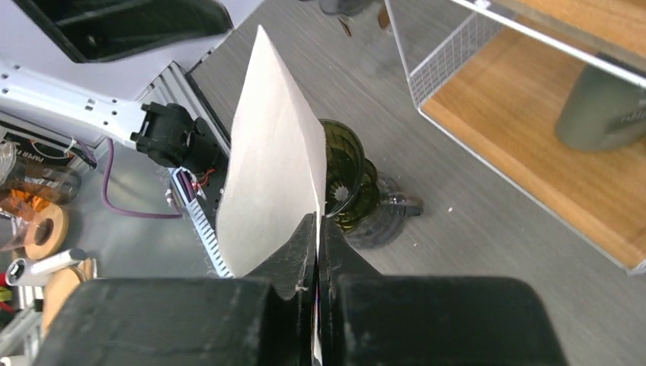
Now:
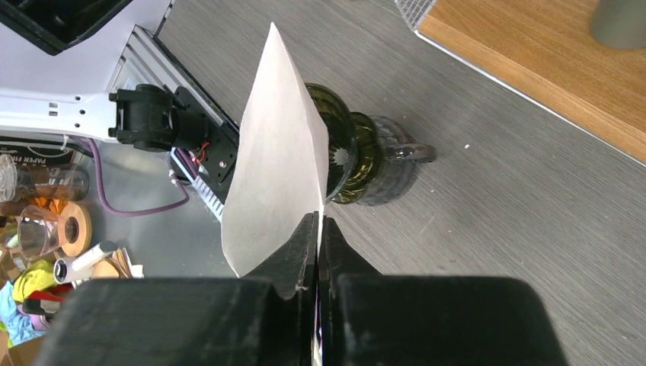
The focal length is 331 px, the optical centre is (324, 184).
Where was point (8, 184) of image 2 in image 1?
[2, 171]
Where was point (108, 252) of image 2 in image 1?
[76, 261]
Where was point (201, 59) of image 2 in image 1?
[226, 98]
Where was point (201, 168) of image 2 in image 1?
[200, 192]
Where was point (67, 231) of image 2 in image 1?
[38, 232]
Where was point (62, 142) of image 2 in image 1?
[68, 145]
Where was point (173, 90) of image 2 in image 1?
[193, 118]
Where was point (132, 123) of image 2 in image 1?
[154, 133]
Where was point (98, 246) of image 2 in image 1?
[68, 252]
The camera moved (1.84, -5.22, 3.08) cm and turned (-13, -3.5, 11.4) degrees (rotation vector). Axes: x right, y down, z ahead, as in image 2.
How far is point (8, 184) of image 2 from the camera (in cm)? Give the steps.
Match in image 1: (2, 171)
Lens distortion: small
Without the rotation = (2, 171) rotated by (13, 3.5, -11.4) degrees = (32, 158)
Disparity in y = 158 - 184 = -26 px
Pixels from centre = 158 - 184 = -26 px
Depth = (focal length × move down - pixels from centre × move ahead) / disparity = (331 × (-5.22) - (-26) × 3.08) / (-26) = (-1727.82 - (-80.08)) / (-26) = -1647.74 / (-26) = 63.4 cm
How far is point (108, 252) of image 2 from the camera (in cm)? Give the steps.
Match in image 1: (76, 261)
Lens distortion: small
Without the rotation = (76, 261) rotated by (13, 3.5, -11.4) degrees = (126, 225)
Disparity in y = 225 - 252 = -27 px
Pixels from centre = 225 - 184 = 41 px
Depth = (focal length × move down - pixels from centre × move ahead) / disparity = (331 × (-5.22) - 41 × 3.08) / (-27) = (-1727.82 - 126.28) / (-27) = -1854.1 / (-27) = 68.7 cm
